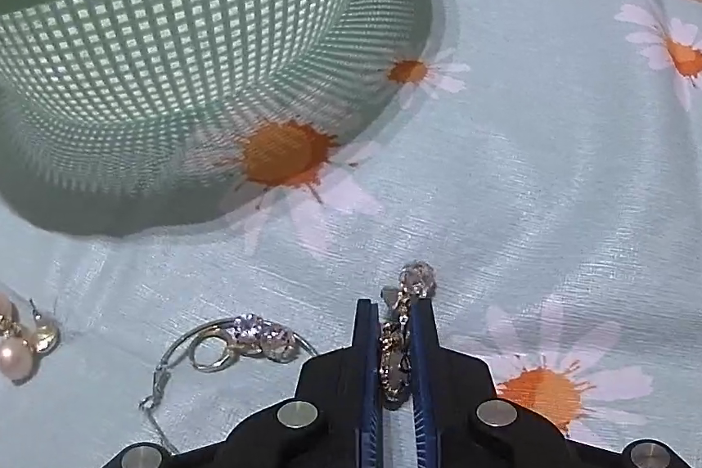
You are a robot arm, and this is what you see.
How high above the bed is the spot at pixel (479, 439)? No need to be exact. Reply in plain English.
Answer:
It's 24 millimeters up.
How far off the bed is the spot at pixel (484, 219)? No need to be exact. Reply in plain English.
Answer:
It's 0 millimeters up.
